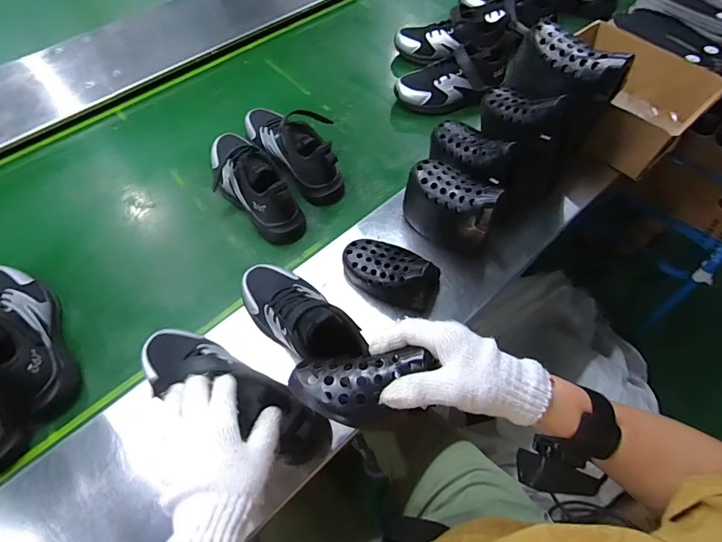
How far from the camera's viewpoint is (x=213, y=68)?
2.907ft

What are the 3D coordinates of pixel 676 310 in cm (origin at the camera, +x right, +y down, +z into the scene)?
(100.7, 12.5, 125.9)

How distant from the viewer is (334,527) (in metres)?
0.656

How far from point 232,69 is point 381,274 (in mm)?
652

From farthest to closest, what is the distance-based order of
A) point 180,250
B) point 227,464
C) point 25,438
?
point 180,250 → point 25,438 → point 227,464

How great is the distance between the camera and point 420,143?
0.770 metres

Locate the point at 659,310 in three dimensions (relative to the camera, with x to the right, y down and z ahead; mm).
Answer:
(979, 130, 1293)

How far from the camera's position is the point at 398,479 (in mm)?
660

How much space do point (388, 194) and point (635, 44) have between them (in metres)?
0.573

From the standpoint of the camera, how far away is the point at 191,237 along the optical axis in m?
0.677

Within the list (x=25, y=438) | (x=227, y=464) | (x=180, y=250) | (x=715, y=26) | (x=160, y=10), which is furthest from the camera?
(x=160, y=10)

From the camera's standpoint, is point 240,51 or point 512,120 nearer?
point 512,120

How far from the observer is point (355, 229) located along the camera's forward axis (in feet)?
2.194

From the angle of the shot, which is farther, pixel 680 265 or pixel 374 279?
pixel 680 265

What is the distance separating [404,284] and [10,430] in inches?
20.66

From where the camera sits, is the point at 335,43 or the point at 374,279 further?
the point at 335,43

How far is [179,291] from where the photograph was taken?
24.52 inches

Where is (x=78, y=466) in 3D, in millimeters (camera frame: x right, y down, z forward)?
(-335, 232, 471)

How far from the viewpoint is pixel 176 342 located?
490mm

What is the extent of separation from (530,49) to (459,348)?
0.503 m

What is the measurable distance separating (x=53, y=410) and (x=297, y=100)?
27.50 inches

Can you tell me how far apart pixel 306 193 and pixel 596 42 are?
683 mm

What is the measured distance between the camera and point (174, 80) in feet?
2.860
